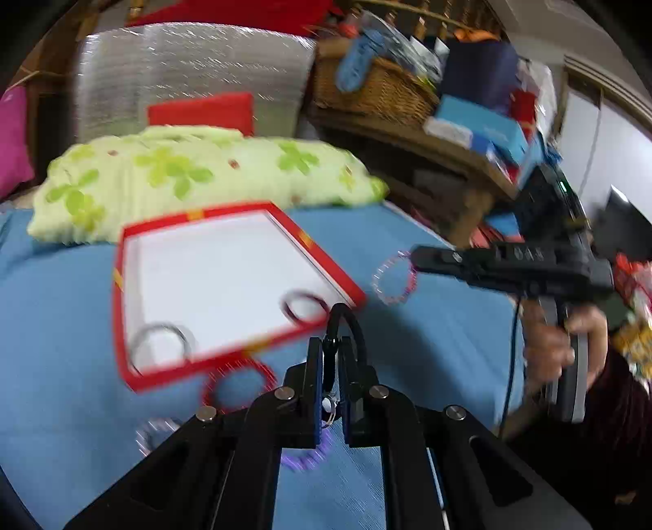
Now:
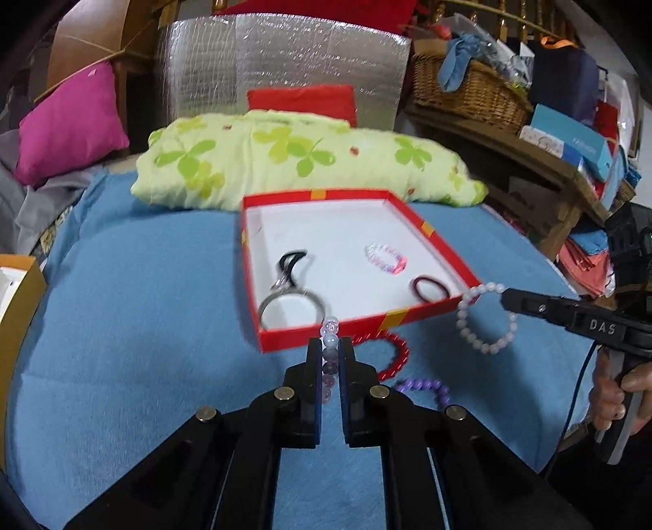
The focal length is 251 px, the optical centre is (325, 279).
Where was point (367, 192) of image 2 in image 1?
[247, 206]
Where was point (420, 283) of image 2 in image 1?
[293, 300]
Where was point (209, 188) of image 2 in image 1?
[93, 222]
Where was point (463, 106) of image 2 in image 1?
[364, 104]
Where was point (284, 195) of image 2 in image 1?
[162, 221]
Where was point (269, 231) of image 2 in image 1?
[145, 262]
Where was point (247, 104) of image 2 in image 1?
[147, 120]
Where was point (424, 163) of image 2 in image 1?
[309, 167]
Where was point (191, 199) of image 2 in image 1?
[79, 235]
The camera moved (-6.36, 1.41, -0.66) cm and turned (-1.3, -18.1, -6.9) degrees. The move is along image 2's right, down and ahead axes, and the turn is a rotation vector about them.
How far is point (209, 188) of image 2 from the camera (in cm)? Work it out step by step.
Same point in image 1: (93, 222)
Lens distortion: too large to triangulate
Estimated depth: about 35.4 cm
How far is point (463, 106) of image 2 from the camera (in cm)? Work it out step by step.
Same point in image 1: (364, 104)
Lens distortion: too large to triangulate
Estimated depth: about 56.6 cm
